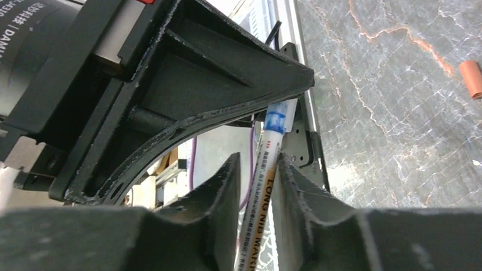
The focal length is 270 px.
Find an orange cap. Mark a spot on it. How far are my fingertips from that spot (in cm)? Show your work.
Where the fingertips would meet: at (259, 158), depth ≈ 15.0 cm
Orange cap: at (472, 74), depth ≈ 22.1 cm
Ahead = object depth - fingertip depth = 22.1 - 15.0 = 7.1 cm
Right of the fingertips ≈ 17.4 cm
Down from the fingertips ≈ -6.0 cm
Straight-line distance = √(ahead² + right² + down²) = √(7.1² + 17.4² + (-6.0)²) = 19.7 cm
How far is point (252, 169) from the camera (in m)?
0.485
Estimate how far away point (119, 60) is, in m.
0.101
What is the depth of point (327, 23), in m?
0.382
